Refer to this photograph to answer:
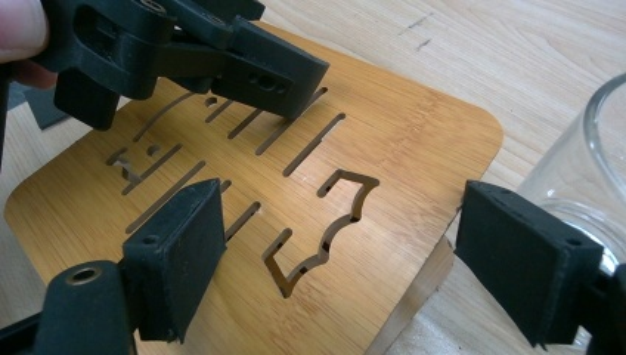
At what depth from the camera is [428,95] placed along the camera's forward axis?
10.7 centimetres

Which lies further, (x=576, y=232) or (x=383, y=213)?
(x=383, y=213)

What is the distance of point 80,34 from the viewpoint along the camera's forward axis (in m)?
0.074

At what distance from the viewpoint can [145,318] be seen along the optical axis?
0.063 meters

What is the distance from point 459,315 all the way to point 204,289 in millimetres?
115

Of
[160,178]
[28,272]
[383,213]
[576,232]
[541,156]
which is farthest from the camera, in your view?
[541,156]

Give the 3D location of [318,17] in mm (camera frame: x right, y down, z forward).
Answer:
(5, -133, 265)

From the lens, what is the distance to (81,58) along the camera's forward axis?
0.075 meters

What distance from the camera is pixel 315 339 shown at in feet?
0.246

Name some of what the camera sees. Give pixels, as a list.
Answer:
- glass [583,184]

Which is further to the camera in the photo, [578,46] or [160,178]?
[578,46]

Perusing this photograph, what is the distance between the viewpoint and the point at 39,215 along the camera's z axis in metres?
0.108

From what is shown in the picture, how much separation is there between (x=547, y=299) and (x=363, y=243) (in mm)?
40

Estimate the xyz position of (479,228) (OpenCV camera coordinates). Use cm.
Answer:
(4.2, 1.3, 8.1)

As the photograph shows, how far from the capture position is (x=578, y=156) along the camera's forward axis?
8.6 centimetres

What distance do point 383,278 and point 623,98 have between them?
0.307 ft

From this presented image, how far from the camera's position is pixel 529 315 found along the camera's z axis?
66mm

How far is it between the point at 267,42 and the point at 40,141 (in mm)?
197
